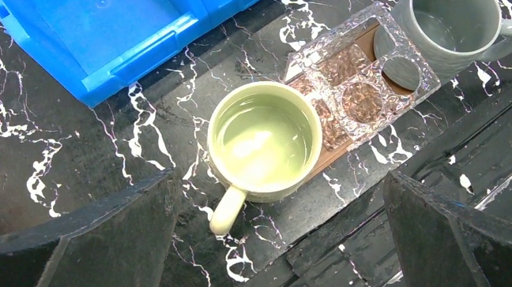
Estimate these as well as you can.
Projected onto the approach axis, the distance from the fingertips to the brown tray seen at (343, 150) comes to 14.2 cm.
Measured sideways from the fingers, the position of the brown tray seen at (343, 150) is 6.3 cm to the right.
